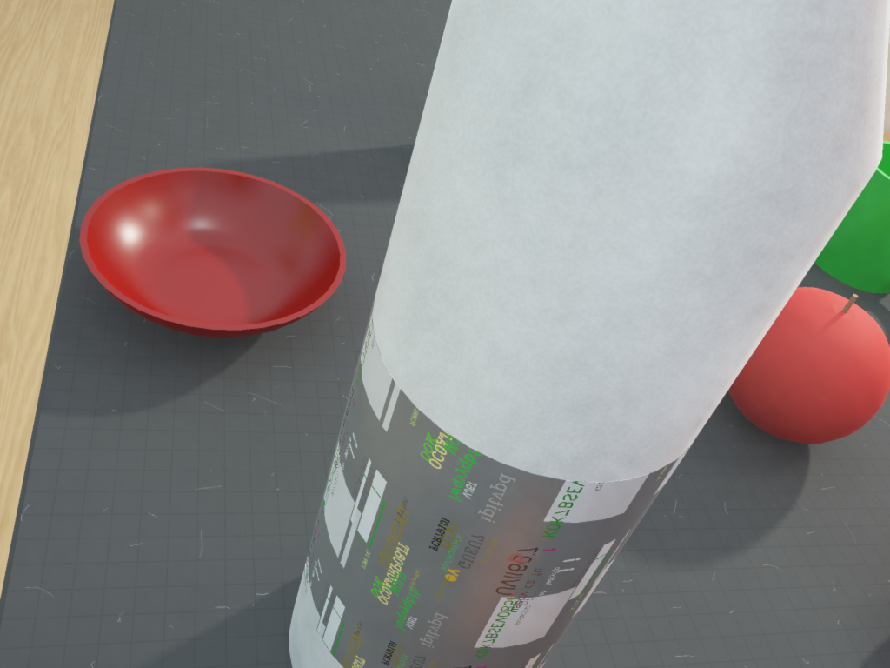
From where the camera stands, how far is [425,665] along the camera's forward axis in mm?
248

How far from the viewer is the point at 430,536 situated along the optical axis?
0.213 meters

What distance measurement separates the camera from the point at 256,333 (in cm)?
39.0

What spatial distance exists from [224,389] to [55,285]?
1389mm

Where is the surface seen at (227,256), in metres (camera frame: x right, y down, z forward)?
(-0.112, -0.040, 0.450)

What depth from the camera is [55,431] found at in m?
0.352

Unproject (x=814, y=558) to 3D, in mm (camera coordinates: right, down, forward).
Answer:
(171, 104, 404)

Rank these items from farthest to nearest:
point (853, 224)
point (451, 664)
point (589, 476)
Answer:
1. point (853, 224)
2. point (451, 664)
3. point (589, 476)

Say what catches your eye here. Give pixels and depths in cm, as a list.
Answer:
- bowl [212, 251]: 44.9 cm

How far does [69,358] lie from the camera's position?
0.381 m

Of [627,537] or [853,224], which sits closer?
[627,537]

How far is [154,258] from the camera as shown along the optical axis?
0.435 m

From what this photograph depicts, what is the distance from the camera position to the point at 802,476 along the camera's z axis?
0.443 metres

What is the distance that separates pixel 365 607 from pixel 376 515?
3.8cm

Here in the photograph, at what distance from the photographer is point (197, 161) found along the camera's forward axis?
20.11 inches

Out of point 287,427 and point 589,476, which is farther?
point 287,427

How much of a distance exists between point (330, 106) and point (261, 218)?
0.536 ft

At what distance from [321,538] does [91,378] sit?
16.7 centimetres
